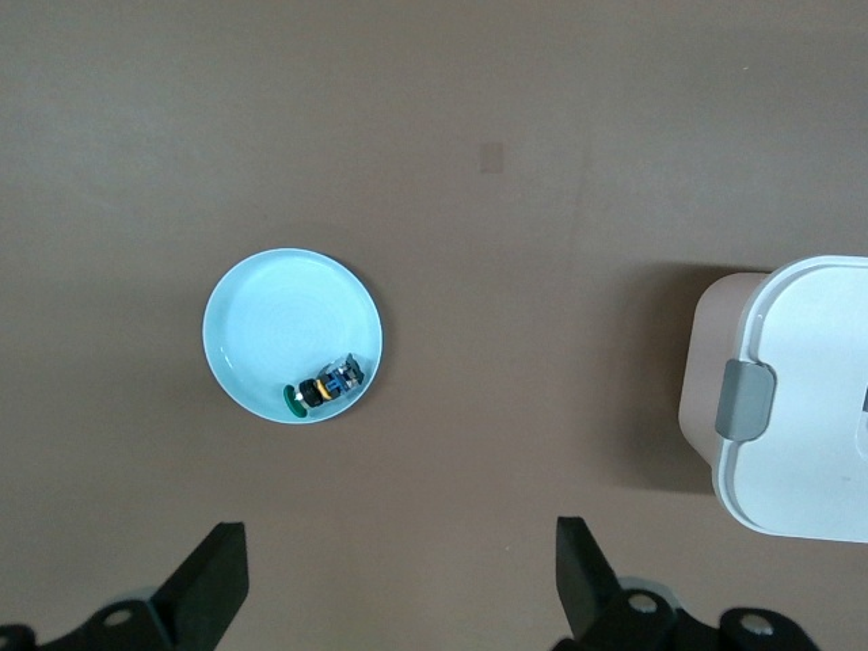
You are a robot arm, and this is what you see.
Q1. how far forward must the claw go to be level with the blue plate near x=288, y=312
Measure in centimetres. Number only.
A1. 38.9

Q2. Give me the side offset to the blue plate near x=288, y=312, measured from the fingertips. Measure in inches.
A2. left 5.8

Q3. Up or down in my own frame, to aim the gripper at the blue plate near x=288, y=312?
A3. up

